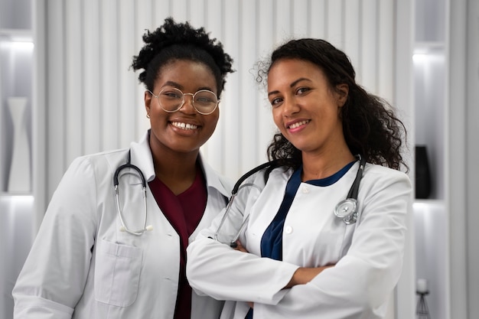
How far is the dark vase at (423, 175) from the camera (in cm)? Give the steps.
Edge pixels: (423, 145), (423, 199)
Real size ≈ 28.9 cm
Size in the image = 199 − 145 = 54 px
Focal length ≈ 470 px
Depth = focal length × real size ÷ size in the image = 470 × 28.9 ÷ 54 = 251.5 cm
